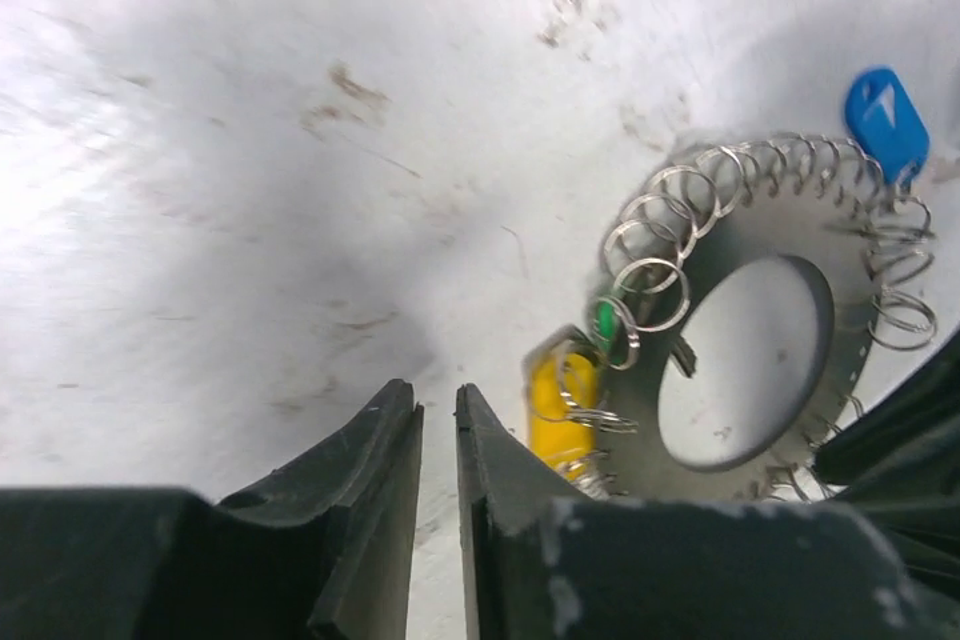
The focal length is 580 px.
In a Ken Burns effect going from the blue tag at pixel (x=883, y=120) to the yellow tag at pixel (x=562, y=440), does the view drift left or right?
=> left
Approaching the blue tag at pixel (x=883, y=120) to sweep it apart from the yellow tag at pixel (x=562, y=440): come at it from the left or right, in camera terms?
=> left
